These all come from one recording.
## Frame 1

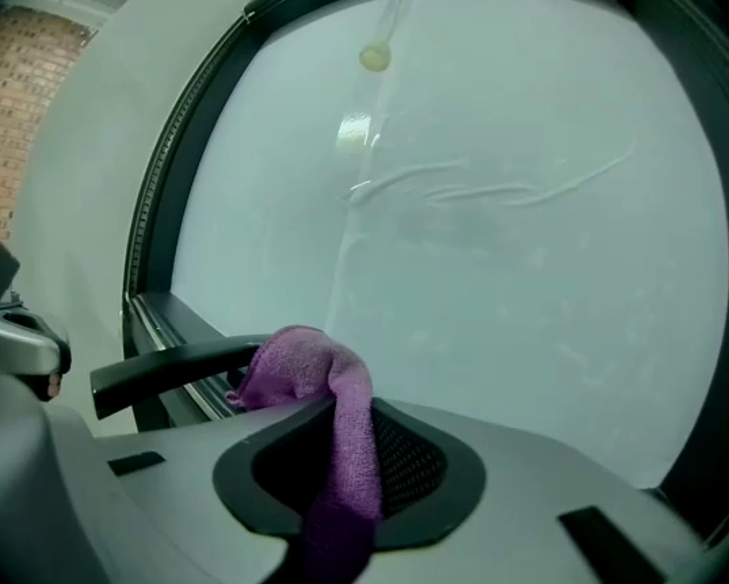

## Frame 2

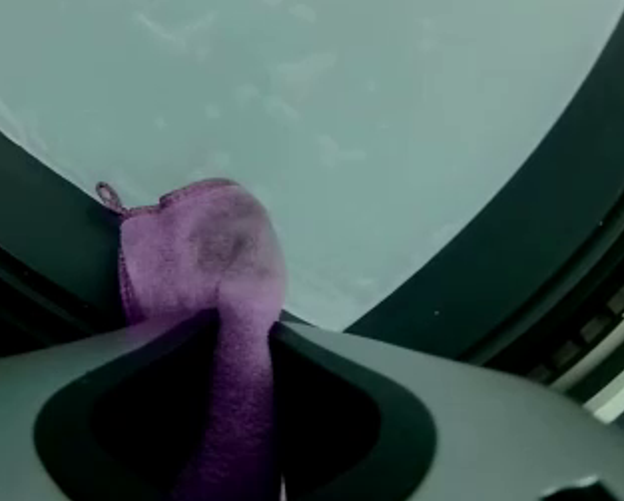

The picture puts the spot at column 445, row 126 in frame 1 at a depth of 5.4 inches.
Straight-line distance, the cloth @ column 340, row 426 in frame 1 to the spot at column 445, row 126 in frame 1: 8.8 inches.
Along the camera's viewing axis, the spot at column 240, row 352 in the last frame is 4.2 inches out.
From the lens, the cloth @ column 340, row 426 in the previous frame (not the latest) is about 3.6 inches away.
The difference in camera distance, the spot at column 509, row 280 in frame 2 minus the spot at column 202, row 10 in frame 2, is 1.9 inches.
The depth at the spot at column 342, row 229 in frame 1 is 6.7 inches.
